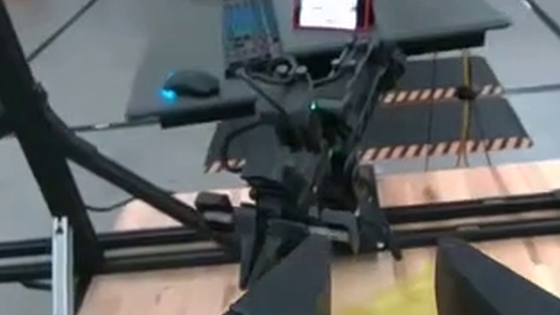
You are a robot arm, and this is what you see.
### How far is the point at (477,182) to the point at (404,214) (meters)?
About 0.15 m.

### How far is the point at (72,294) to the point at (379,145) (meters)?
About 2.04 m.

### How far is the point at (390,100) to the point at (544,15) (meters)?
About 1.67 m.

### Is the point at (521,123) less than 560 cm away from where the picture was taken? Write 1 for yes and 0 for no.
1

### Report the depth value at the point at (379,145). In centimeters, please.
Roughly 267 cm from the viewpoint.

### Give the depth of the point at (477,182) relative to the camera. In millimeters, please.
Maybe 909 mm.

